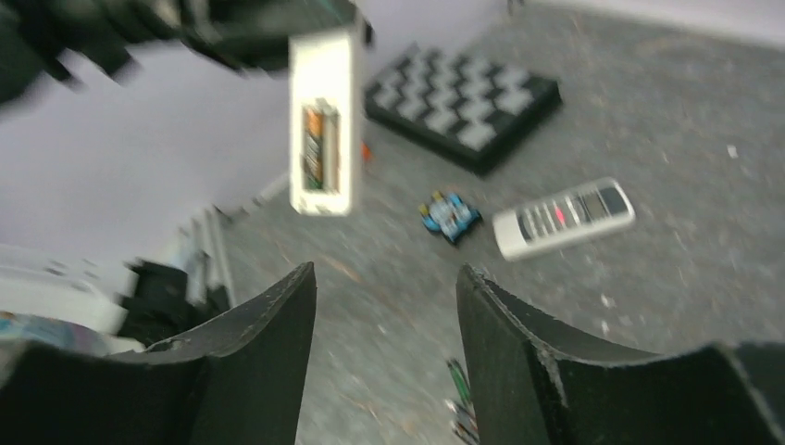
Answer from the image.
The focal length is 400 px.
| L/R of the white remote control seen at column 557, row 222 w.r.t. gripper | right |
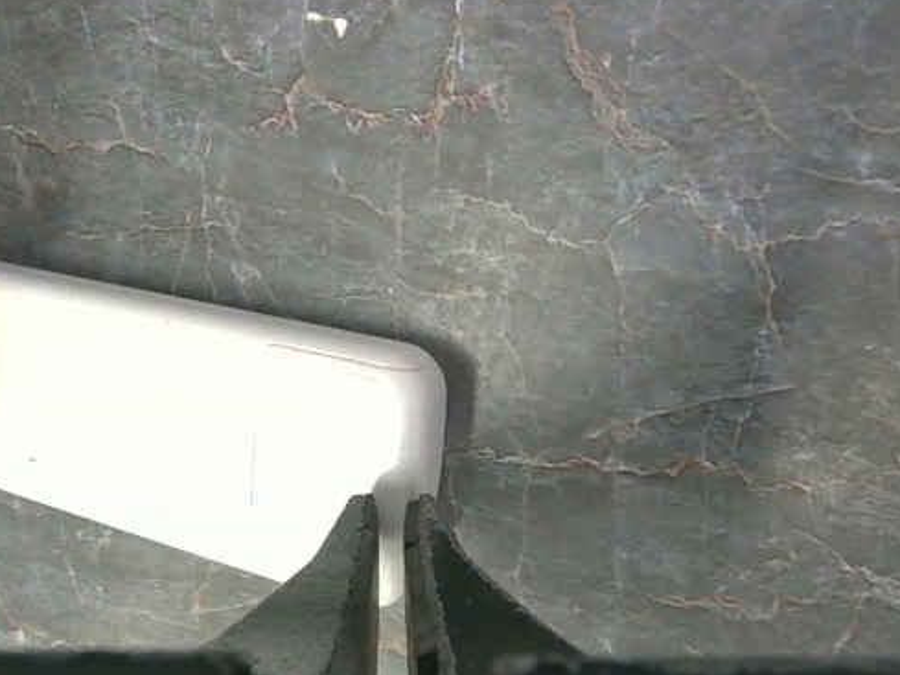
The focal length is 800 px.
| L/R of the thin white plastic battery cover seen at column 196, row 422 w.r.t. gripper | left |
